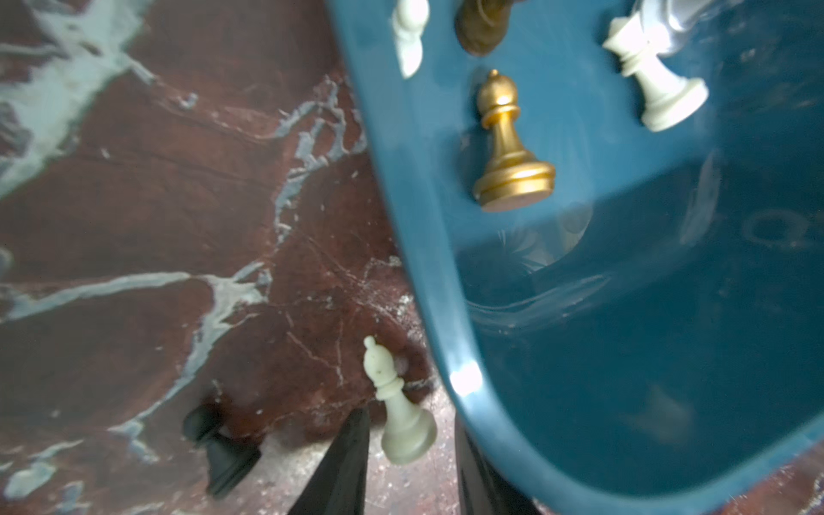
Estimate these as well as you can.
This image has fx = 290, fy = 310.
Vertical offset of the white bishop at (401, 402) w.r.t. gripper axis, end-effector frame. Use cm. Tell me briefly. Roughly 0.3 cm up.
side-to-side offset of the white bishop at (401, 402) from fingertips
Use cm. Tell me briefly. It comes to 0.4 cm left.
